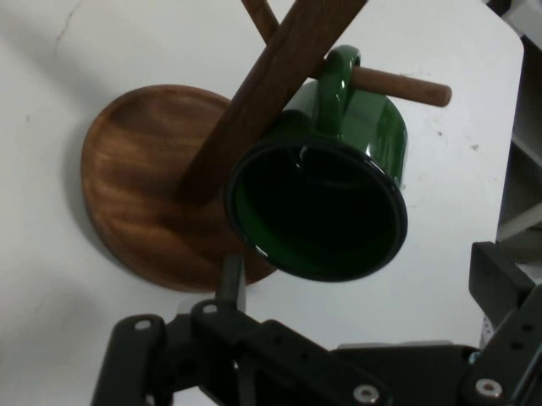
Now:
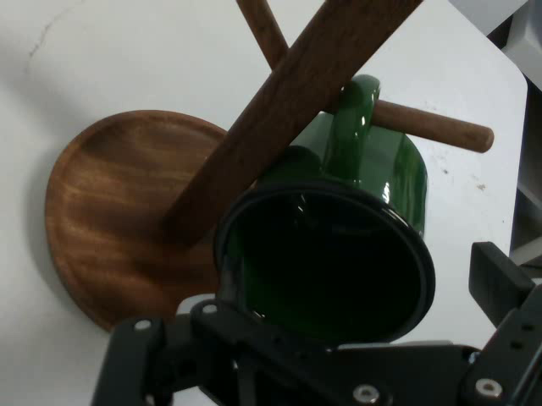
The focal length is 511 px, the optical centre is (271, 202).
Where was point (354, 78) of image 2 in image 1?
[334, 48]
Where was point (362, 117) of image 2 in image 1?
[342, 81]
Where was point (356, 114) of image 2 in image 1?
[337, 78]
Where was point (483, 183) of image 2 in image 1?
[477, 144]
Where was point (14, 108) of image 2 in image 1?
[48, 87]
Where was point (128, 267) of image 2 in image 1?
[153, 221]
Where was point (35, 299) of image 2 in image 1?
[77, 247]
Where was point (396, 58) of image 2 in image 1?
[393, 28]
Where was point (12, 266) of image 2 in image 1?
[56, 220]
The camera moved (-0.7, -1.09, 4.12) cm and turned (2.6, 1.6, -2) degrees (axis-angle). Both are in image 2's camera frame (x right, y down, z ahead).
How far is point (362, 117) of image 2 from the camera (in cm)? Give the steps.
Match in image 1: (342, 81)
Lens distortion: small
Corrected for the turn = (342, 81) rotated by (-2.6, -1.6, 2) degrees = (331, 108)
Parallax in x = 331 - 362 = -31 px
Pixels from centre = 331 - 271 = 60 px
Depth = (focal length * move right - pixels from centre * move ahead) / parallax = (511 * (-0.7) - 60 * 4.12) / (-31) = (-357.7 - 247.2) / (-31) = -604.9 / (-31) = 19.5 cm
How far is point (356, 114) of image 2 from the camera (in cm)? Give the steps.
Match in image 1: (337, 78)
Lens distortion: small
Corrected for the turn = (337, 78) rotated by (-2.6, -1.6, 2) degrees = (326, 105)
Parallax in x = 326 - 356 = -30 px
Pixels from centre = 326 - 271 = 55 px
Depth = (focal length * move right - pixels from centre * move ahead) / parallax = (511 * (-0.7) - 55 * 4.12) / (-30) = (-357.7 - 226.6) / (-30) = -584.3 / (-30) = 19.5 cm
